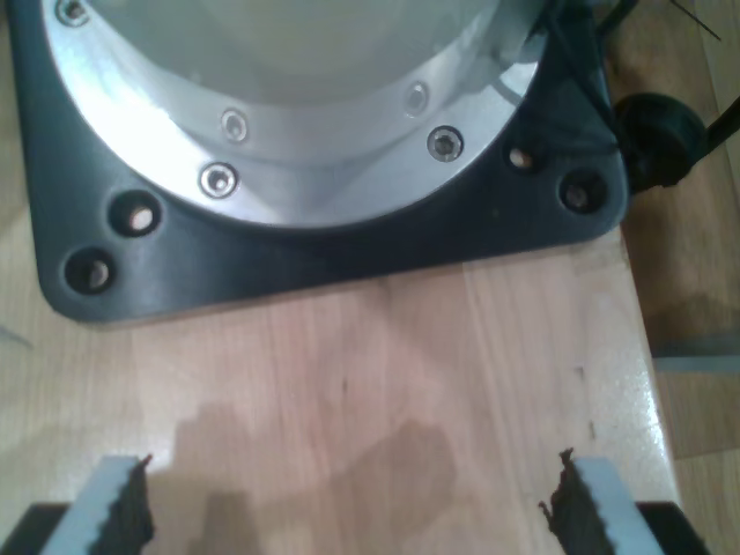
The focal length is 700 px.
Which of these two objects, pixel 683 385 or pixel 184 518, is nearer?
pixel 184 518

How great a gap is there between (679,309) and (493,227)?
904mm

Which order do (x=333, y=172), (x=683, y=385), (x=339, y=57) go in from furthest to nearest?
(x=683, y=385) → (x=333, y=172) → (x=339, y=57)

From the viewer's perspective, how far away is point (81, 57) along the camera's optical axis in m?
0.17

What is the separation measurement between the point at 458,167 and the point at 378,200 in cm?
2.1

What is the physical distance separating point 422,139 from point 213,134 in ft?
0.16

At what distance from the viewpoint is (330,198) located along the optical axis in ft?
0.54

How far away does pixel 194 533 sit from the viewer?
172 millimetres

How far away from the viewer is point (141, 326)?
0.578ft

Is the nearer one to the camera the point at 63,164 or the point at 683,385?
the point at 63,164

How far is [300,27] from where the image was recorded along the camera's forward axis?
0.379 feet

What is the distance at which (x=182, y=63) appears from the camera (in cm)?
12.9

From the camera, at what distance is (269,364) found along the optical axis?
177 mm

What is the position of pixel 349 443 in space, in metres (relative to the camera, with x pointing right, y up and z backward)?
(-0.005, -0.040, -0.175)

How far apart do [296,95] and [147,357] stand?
7.9cm

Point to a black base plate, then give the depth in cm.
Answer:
(325, 249), 17.6 cm

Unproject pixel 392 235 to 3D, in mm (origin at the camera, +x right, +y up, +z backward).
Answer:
(5, 12, -177)

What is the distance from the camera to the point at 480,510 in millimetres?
175
